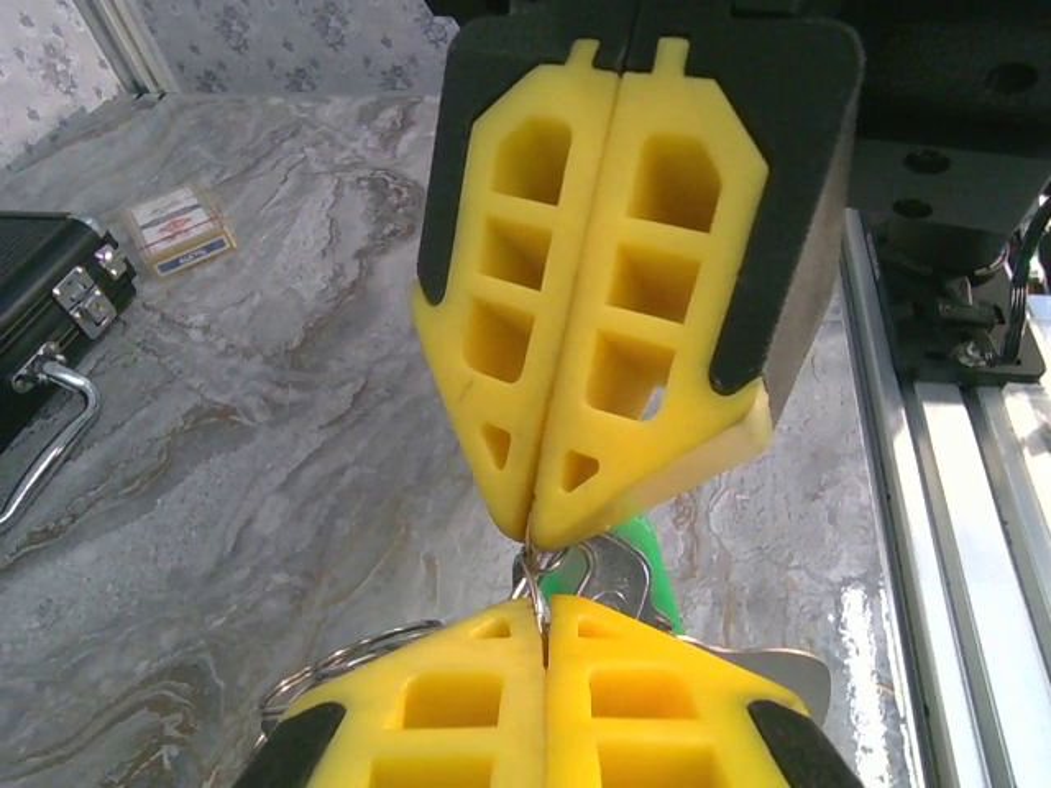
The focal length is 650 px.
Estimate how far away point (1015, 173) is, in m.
0.095
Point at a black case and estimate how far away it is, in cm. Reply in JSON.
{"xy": [68, 279], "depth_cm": 38.3}
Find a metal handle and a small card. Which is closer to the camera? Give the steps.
Metal handle: at (45, 368), depth ≈ 36.4 cm
Small card: at (181, 230), depth ≈ 46.3 cm
Depths: 36.4 < 46.3
Answer: metal handle
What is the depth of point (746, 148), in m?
0.069
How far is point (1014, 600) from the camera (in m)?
0.262
